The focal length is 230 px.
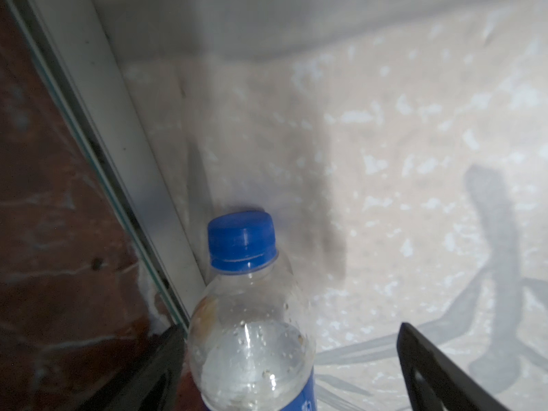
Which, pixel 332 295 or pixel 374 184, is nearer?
pixel 374 184

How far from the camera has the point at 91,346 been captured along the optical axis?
2.94 inches

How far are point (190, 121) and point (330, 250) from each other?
87 millimetres

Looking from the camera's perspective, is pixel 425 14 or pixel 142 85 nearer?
pixel 425 14

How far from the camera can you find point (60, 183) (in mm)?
68

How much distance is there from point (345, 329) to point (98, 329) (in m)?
0.130

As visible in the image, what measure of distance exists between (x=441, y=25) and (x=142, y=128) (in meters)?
0.114

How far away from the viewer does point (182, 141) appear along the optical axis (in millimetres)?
106

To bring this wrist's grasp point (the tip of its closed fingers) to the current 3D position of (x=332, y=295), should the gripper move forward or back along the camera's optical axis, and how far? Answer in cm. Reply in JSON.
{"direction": "forward", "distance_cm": 4.0}

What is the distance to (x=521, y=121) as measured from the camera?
0.232 ft

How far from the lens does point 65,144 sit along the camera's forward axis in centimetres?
6.8

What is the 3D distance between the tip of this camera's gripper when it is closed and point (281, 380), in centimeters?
1.8

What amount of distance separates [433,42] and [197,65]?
80 millimetres

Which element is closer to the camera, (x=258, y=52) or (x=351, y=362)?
(x=258, y=52)

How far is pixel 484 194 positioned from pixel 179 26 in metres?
0.128

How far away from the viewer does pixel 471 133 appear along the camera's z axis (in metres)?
0.076

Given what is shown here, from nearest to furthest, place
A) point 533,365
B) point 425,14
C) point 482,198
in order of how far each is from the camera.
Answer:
1. point 425,14
2. point 482,198
3. point 533,365

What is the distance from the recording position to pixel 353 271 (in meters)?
0.121

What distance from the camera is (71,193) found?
71 mm

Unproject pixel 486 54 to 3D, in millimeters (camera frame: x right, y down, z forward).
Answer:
(64, -43, 65)

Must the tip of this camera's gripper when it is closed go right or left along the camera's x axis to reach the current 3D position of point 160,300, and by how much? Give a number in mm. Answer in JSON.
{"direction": "left", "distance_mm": 52}

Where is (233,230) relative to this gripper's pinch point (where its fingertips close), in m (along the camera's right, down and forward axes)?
(-0.023, -0.040, 0.006)

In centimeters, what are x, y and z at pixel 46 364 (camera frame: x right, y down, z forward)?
(-5.9, 3.9, 6.5)

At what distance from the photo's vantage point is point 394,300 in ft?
0.408

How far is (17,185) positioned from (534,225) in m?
0.168

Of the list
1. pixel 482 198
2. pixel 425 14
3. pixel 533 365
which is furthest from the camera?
pixel 533 365

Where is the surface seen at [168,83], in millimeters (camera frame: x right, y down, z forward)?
(-41, -45, 93)
